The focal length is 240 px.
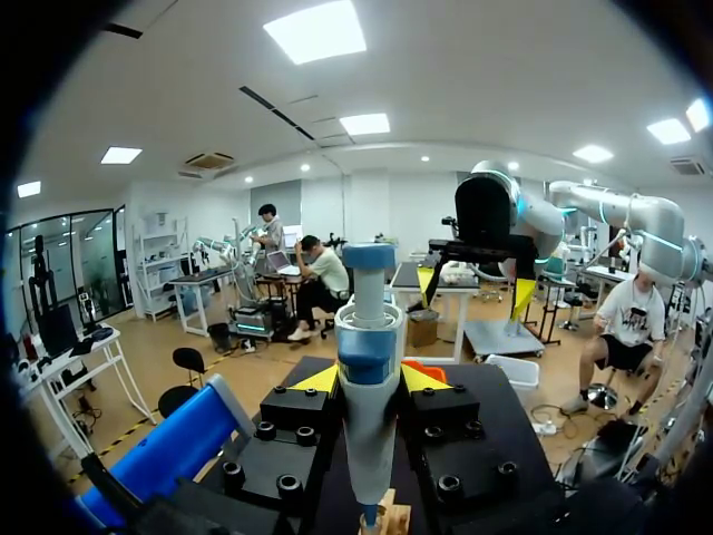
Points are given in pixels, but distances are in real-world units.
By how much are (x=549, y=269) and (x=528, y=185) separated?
3.809m

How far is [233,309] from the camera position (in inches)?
112.54

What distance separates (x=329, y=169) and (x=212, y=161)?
2.509 metres

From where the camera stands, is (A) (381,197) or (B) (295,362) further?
(A) (381,197)

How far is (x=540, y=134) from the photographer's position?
7.102ft

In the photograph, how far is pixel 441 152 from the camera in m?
3.515

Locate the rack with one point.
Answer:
(390, 518)

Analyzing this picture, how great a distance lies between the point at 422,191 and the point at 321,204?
240.1 centimetres

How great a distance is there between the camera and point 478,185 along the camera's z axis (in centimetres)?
23.2

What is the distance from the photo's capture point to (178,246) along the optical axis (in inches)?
141.55

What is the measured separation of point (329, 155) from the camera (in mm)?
3668

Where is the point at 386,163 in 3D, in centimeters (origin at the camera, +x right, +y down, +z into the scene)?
(37.6, -234.5, 441.3)

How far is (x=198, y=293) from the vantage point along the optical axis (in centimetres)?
238.7

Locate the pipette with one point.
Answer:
(368, 402)

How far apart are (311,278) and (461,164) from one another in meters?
3.860

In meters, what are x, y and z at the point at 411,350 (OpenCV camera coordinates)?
(0.448, 0.735, 2.303)

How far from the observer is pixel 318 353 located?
2261 millimetres

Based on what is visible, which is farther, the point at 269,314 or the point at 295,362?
the point at 269,314

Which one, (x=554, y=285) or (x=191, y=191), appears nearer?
(x=554, y=285)
